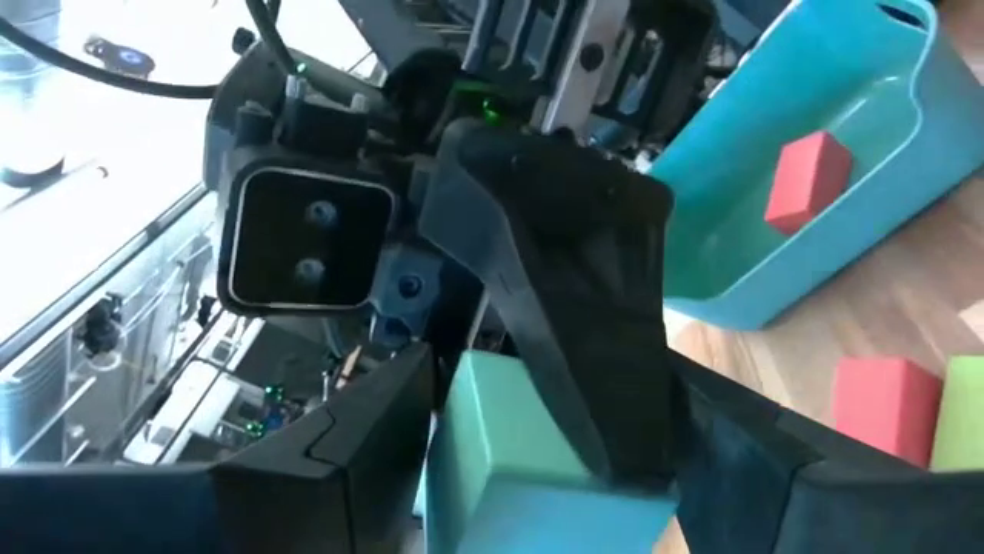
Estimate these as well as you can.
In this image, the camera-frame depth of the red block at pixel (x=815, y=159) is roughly 300 millimeters.
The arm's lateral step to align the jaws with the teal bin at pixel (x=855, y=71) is 223 millimeters to the right.
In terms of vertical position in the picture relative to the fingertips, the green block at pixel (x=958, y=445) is further down.
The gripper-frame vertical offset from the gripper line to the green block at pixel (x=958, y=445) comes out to 68 millimeters down.
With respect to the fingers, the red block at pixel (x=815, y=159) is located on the right.
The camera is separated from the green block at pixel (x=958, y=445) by 189 millimeters.
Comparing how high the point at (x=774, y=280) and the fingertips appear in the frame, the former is higher.
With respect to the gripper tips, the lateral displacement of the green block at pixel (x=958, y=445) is 167 millimeters to the right.
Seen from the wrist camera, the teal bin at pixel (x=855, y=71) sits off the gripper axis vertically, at 74 millimeters up.
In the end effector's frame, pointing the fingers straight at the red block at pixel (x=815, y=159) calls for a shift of 184 millimeters to the right and 23 millimeters up.
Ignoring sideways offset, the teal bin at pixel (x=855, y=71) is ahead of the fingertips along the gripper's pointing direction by 252 millimeters.
